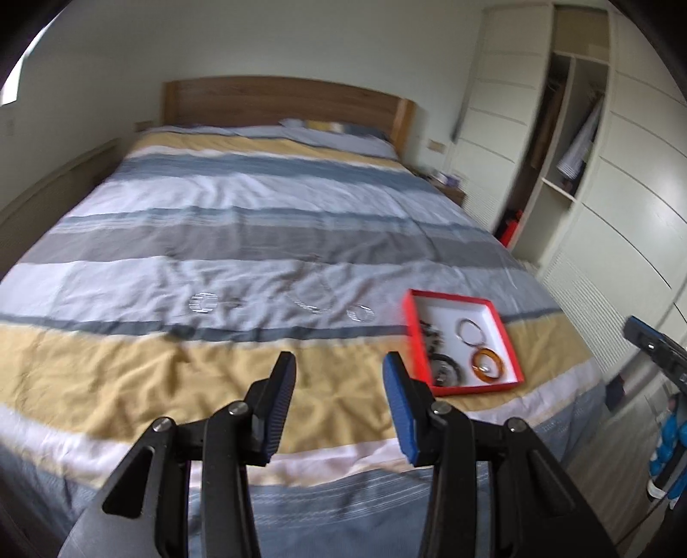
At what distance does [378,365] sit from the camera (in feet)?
1.270

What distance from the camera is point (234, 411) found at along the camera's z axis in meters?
0.074

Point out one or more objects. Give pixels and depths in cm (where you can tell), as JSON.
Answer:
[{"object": "red-rimmed white box", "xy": [411, 319], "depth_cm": 45.6}, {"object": "wooden headboard", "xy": [284, 99], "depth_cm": 144.2}, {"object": "bed", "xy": [258, 206], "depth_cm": 71.5}, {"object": "silver bangle", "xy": [471, 331]}, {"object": "amber bangle", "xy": [486, 365]}]

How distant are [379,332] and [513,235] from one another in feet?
5.341

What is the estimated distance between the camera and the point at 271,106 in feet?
4.778

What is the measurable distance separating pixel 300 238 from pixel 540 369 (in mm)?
631

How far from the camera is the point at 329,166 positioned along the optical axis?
117.9 cm

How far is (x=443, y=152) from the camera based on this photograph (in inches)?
77.69

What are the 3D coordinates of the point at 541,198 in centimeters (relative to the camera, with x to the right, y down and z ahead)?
(133.2, -60.0, 129.1)

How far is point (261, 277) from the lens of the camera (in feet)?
1.592

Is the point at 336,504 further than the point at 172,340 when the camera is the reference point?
No

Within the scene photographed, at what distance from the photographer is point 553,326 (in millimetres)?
536

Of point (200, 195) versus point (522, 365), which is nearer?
point (522, 365)

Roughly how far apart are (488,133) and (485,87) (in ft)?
1.493

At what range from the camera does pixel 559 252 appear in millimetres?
1087

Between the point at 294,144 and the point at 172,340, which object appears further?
the point at 294,144

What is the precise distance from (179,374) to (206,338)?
3.08 inches

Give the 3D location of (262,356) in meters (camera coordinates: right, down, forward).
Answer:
(-0.110, 0.097, 0.358)
